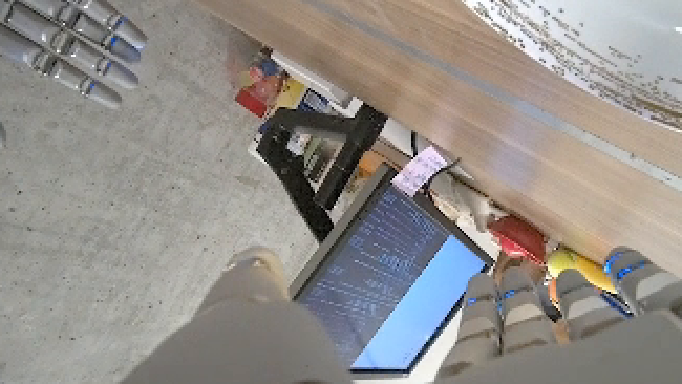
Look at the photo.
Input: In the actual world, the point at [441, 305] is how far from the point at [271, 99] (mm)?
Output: Roughly 593 millimeters.
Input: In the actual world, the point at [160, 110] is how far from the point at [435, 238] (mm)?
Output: Roughly 684 millimeters.
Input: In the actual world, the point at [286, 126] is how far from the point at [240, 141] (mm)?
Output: Roughly 464 millimeters.
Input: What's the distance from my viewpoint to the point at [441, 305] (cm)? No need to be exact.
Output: Roughly 108 centimeters.
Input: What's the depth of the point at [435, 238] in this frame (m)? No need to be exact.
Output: Roughly 0.86 meters.
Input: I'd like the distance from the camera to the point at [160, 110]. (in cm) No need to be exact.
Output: Roughly 114 centimeters.
